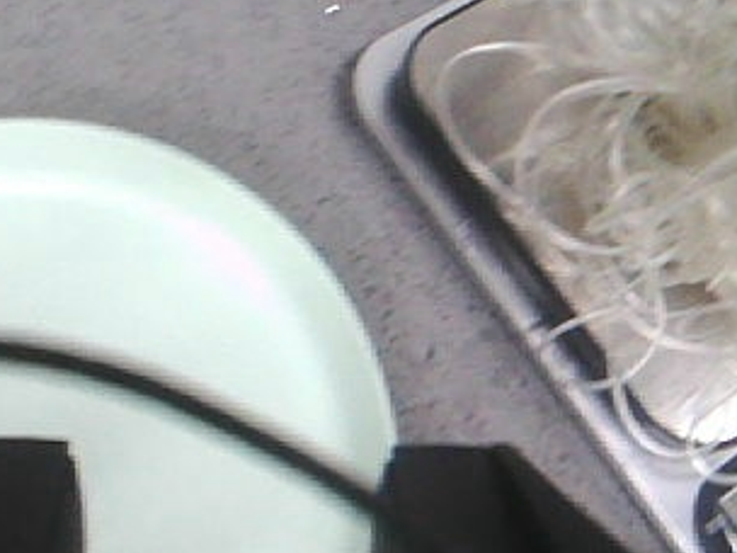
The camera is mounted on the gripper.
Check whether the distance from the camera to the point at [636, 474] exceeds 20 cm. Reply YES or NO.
YES
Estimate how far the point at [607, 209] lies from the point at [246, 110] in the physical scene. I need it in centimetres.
11 cm
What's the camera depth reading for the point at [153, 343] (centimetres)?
33 cm
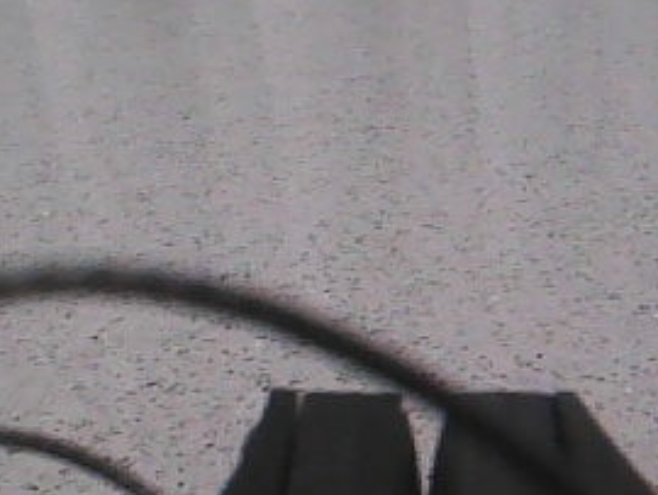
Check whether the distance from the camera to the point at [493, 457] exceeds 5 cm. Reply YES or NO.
YES
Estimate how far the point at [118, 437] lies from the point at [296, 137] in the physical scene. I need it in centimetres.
20 cm
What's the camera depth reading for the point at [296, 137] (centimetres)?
46 cm
